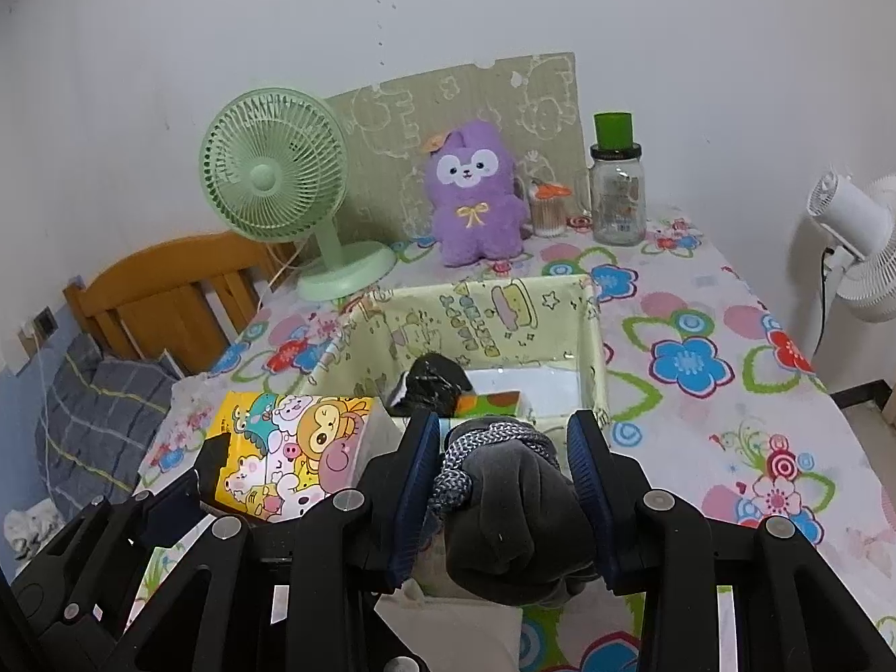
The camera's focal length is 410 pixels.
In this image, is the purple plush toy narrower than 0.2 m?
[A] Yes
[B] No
[A] Yes
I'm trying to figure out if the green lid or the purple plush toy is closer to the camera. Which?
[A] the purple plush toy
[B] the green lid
[B] the green lid
